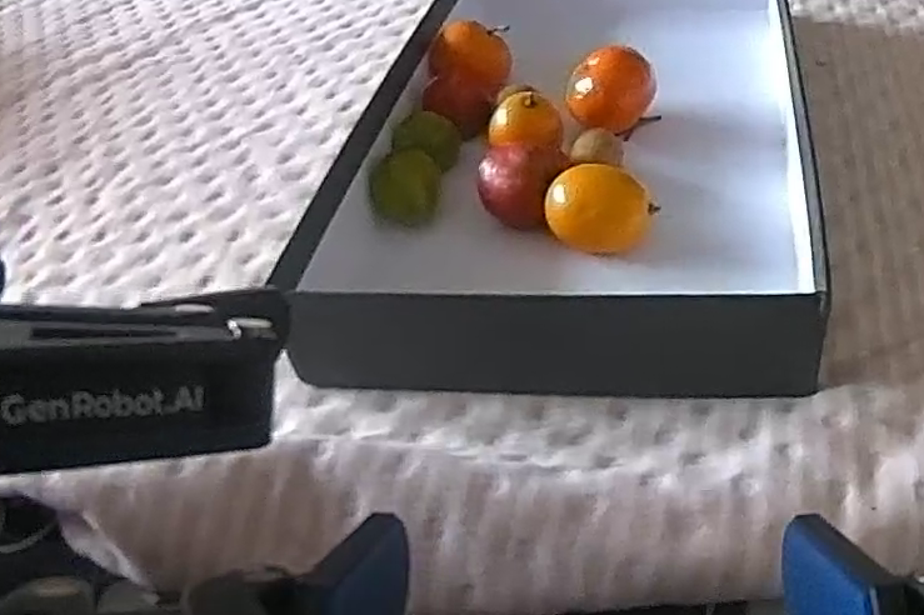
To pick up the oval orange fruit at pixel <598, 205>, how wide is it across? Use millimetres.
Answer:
38
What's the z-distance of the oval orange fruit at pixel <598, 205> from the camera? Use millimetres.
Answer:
325
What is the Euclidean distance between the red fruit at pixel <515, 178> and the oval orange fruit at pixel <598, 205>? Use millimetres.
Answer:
38
